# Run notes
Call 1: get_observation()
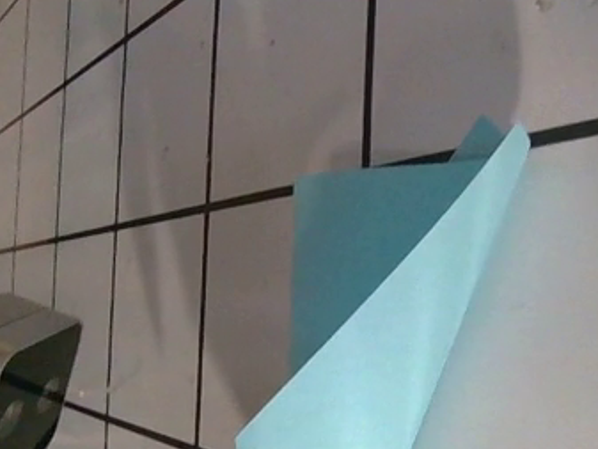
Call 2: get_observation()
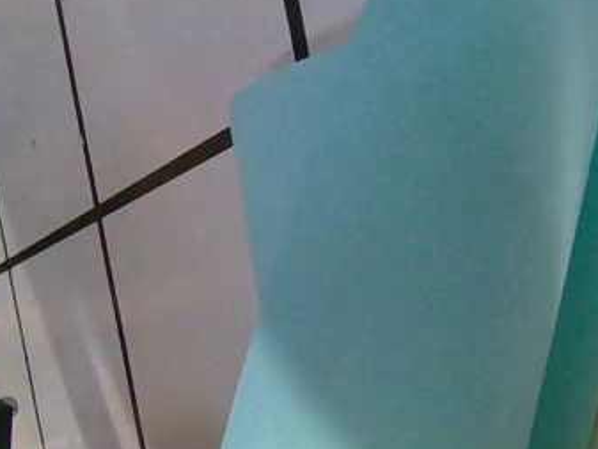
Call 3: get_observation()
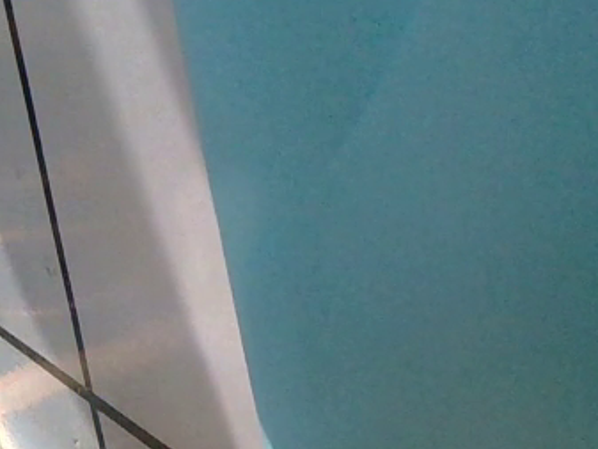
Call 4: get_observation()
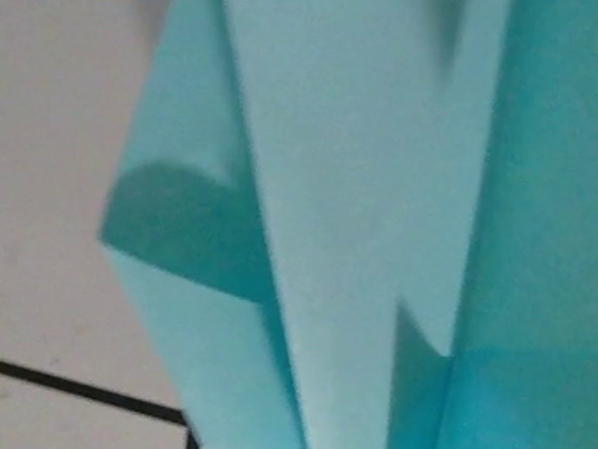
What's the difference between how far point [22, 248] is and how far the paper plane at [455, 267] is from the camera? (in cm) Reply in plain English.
4.8 cm more distance.
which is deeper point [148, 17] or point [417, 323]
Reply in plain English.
Point [148, 17] is more distant.
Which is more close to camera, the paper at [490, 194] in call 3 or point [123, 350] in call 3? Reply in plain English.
The paper at [490, 194] in call 3, I think.
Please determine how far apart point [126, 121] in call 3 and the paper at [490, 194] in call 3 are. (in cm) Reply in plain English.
The distance is about 6.9 cm.
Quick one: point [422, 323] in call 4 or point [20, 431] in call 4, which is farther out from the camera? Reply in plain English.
Point [20, 431] in call 4, by depth.
